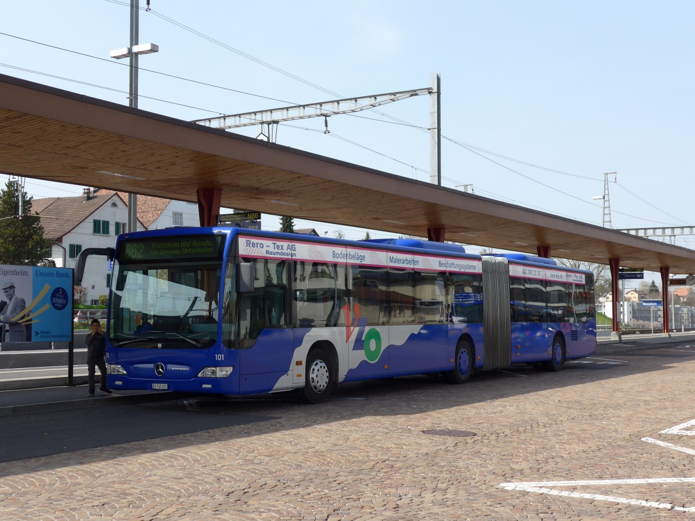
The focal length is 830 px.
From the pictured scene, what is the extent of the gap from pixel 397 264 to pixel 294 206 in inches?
312

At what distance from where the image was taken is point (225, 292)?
12.9m

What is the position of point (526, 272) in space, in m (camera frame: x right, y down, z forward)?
(4.95, 0.34, 22.88)

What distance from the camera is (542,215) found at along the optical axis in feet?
96.8

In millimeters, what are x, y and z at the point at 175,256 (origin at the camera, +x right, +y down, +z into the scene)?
(-2796, -71, 13453)

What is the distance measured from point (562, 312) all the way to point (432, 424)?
44.5ft

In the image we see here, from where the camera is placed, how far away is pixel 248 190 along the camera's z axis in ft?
69.2

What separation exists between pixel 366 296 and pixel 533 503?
9.22 metres

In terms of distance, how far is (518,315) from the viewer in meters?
22.0

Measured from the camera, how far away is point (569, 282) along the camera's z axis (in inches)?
989

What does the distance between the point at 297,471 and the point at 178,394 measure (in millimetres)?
8498

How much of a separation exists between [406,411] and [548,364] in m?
11.4

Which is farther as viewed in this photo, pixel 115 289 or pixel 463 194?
pixel 463 194

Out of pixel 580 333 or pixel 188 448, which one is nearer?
pixel 188 448

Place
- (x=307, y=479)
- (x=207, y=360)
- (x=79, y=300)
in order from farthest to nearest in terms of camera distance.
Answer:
(x=79, y=300) > (x=207, y=360) > (x=307, y=479)

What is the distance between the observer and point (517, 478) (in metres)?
8.12

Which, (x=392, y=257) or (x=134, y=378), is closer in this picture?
(x=134, y=378)

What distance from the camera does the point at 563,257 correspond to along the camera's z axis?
49312 mm

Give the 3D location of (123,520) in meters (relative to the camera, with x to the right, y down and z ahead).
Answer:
(-1.68, 1.95, 6.20)

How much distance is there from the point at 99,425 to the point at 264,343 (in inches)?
116

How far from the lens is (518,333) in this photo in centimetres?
2198

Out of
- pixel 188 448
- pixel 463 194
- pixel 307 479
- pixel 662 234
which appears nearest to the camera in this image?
pixel 307 479

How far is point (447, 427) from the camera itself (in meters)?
11.7
